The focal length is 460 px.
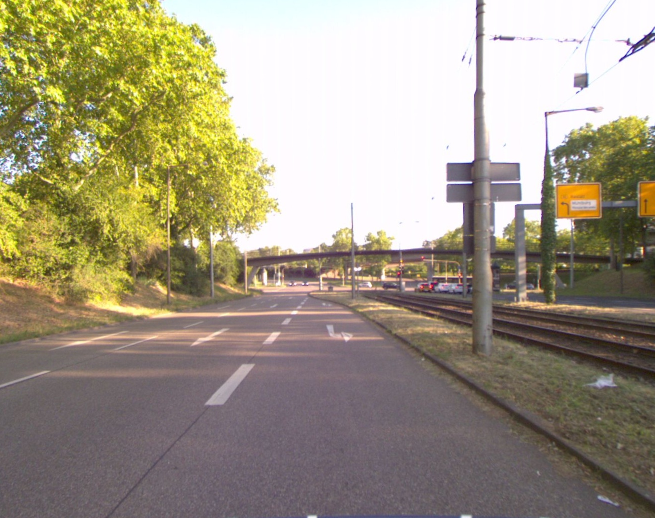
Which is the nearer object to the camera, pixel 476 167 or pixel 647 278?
pixel 476 167

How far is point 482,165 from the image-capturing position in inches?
326

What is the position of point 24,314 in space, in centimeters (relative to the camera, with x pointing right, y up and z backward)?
(-1269, -232, -1841)

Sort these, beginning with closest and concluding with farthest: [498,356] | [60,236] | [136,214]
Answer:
[498,356] < [60,236] < [136,214]

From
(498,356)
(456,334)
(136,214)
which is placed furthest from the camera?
(136,214)

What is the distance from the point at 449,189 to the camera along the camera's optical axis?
27.9 ft

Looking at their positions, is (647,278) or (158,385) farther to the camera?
(647,278)

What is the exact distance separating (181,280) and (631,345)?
124ft

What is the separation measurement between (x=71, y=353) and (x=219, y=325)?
744 centimetres

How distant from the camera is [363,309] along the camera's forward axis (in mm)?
24069

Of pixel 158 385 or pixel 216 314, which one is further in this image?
pixel 216 314

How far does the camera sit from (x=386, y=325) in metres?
15.3

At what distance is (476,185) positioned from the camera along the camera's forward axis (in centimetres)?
833

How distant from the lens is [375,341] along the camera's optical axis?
1238cm

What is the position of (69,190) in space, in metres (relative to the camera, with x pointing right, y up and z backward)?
(-14.76, 3.82, -25.70)

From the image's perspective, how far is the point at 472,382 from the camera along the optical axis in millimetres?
6657

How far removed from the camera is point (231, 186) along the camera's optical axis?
41.8 metres

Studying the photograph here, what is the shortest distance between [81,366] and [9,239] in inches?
345

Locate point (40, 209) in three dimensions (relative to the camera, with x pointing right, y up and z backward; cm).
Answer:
(-1763, 297, -2747)

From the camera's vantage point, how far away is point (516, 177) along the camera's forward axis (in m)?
8.63

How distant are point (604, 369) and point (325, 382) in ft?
16.2

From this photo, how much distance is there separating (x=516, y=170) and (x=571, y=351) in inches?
186

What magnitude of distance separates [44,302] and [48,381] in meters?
15.7
